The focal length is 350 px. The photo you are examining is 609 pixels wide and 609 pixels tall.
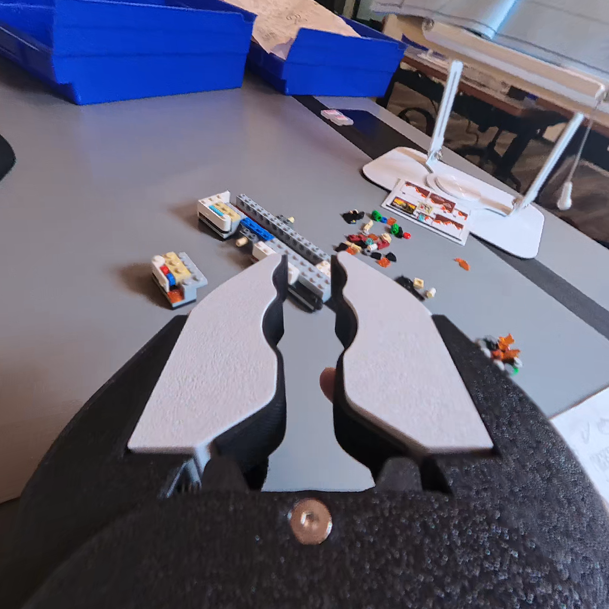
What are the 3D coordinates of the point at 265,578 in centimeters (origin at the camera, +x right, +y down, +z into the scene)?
(-0.5, 3.5, 4.7)

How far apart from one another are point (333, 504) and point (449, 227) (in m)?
0.378

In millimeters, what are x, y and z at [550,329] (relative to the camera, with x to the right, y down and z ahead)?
(214, 20, 297)

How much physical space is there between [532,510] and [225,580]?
0.047 meters

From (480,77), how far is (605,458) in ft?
6.865

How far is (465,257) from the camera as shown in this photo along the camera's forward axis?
1.135 ft

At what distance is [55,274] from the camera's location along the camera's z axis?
223mm

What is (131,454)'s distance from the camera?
0.065 metres

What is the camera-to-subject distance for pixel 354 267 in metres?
0.116

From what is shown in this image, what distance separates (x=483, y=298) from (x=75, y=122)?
447 millimetres

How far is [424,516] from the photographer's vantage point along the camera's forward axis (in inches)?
2.06

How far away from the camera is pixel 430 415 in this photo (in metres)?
0.070

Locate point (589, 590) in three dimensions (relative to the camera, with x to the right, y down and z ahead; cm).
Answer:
(3.8, 3.8, 4.9)

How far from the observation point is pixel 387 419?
0.069 metres

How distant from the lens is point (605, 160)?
1.312m

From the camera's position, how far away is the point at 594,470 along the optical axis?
0.203 meters

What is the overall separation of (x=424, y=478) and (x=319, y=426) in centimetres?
13.3

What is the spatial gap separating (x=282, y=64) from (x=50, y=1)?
0.322 metres
